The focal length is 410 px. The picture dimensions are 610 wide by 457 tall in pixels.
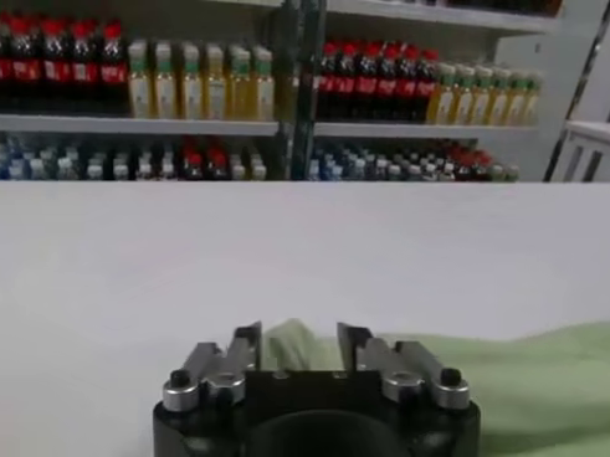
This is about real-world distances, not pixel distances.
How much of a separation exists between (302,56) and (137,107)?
0.49 meters

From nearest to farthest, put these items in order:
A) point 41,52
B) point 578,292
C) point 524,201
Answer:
point 578,292
point 524,201
point 41,52

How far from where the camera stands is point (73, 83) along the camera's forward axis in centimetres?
108.2

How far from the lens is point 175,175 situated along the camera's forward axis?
1.27m

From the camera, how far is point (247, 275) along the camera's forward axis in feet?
1.26

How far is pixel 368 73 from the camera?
132.4 cm

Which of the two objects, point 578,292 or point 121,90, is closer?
point 578,292

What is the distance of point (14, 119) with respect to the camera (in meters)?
1.05

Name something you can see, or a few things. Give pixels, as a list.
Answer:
- shirt [575, 373]

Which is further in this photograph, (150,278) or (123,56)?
(123,56)

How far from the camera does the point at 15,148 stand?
1283mm

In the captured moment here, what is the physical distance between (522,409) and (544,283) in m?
0.21

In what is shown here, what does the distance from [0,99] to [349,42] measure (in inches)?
40.59

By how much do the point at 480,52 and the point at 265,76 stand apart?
1045 millimetres

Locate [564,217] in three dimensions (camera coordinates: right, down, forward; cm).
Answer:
(37.0, -1.5, 60.9)

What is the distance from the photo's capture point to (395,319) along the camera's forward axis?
0.35 metres

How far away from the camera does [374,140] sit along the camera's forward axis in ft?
5.65

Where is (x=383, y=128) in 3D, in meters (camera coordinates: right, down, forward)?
(0.253, -0.327, 1.370)
